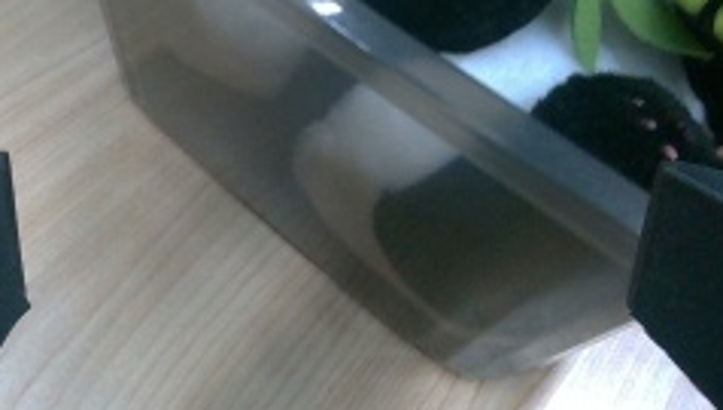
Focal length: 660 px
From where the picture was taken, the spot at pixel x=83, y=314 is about 215 millimetres away.
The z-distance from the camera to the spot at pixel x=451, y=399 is 230 millimetres.
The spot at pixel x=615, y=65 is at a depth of 171 millimetres.
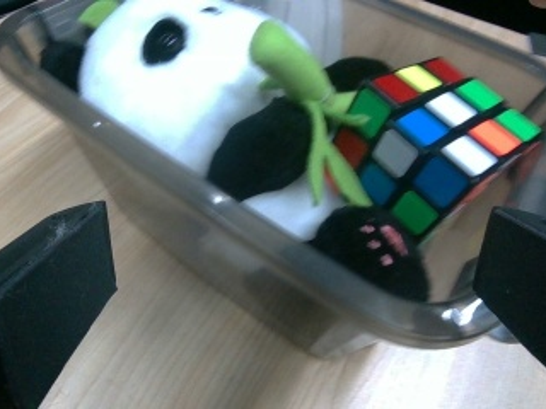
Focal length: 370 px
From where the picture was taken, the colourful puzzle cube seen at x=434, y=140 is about 130 millimetres away.
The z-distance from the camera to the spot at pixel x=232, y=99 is 156 millimetres.
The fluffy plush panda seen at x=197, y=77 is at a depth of 156 millimetres.
